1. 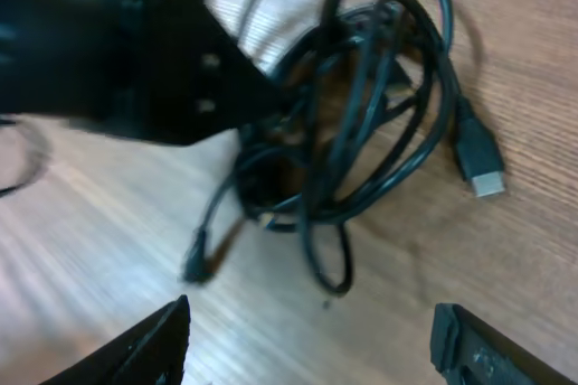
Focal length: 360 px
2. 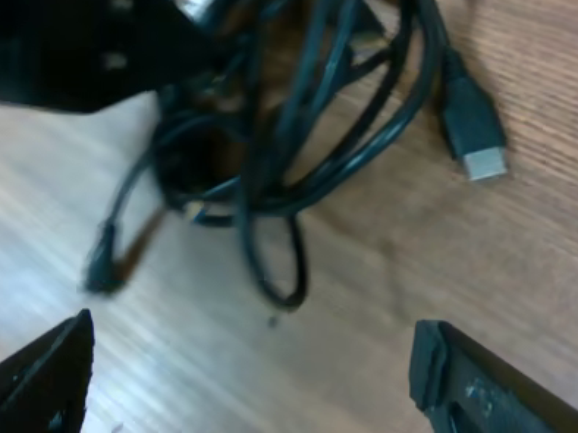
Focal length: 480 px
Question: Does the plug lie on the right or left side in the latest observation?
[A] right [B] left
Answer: [A]

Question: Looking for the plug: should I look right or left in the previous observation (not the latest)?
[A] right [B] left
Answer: [A]

